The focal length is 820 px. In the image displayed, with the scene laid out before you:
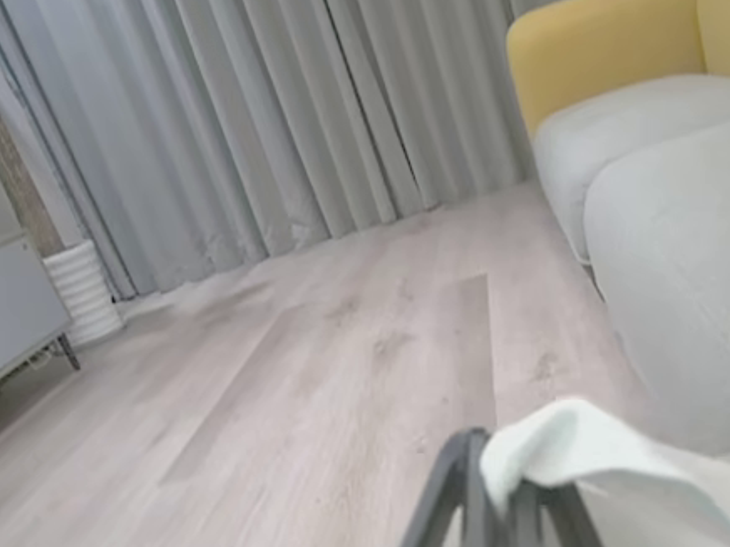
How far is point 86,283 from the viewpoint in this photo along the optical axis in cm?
327.7

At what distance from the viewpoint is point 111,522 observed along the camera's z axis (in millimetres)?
1616

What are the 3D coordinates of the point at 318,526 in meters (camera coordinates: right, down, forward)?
(-0.076, 0.411, 1.317)

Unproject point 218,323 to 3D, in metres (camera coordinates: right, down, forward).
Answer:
(-0.499, 0.182, 2.964)

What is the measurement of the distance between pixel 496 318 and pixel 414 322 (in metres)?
0.30

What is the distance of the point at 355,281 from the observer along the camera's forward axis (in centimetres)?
288.1

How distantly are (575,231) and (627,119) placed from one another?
31.8 cm

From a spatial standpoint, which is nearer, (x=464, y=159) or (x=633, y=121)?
(x=633, y=121)

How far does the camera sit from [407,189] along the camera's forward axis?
3.81 metres

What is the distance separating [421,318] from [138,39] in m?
2.20

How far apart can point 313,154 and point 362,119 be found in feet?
0.88

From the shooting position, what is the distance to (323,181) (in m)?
3.84

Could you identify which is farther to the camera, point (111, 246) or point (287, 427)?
point (111, 246)

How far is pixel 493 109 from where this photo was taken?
3.68 metres

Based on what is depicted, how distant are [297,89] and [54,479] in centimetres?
222.3

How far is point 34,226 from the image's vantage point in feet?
10.99

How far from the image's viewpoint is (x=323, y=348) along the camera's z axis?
226.7 centimetres

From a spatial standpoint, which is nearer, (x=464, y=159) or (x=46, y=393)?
(x=46, y=393)

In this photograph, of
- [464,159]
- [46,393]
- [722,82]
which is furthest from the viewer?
[464,159]

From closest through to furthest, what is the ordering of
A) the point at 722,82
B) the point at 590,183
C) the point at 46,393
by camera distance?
the point at 590,183, the point at 722,82, the point at 46,393

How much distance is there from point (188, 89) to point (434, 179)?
3.660 ft

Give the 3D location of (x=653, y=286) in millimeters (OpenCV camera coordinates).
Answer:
(347, 13, 956)

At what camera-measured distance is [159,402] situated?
228.1 centimetres
